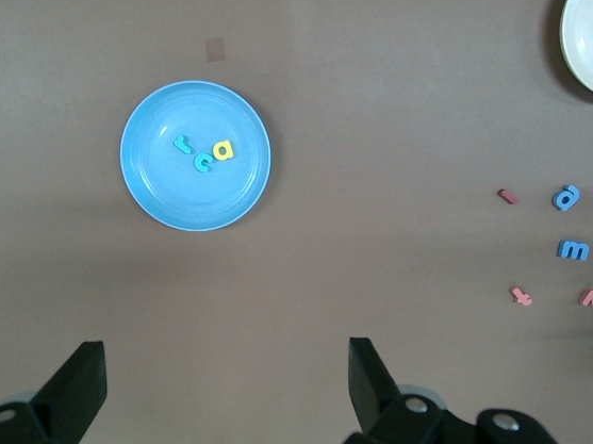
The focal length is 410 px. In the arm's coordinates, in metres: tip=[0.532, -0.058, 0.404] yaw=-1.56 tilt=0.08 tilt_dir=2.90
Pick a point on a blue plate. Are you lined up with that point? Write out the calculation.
Blue plate: pixel (155, 188)
Spot straight below the gripper: (254, 190)
Offset right in the picture ≈ -0.134 m
Offset up in the picture ≈ 0.003 m
Picture right, in the arm's axes = (cos(yaw), sin(yaw)) = (cos(-1.56), sin(-1.56)) = (0.011, -1.000)
Picture up, in the arm's axes = (-sin(yaw), cos(yaw)) = (1.000, 0.011)
Move = offset right · picture right + offset up · picture up = -0.134 · (0.011, -1.000) + 0.003 · (1.000, 0.011) = (0.002, 0.134) m
New position = tip + move = (0.532, -0.058) + (0.002, 0.134) = (0.534, 0.076) m
Length of the move = √(0.002² + 0.134²) = 0.134 m
Lined up (within 0.02 m)? 0.134 ≥ 0.02, so no
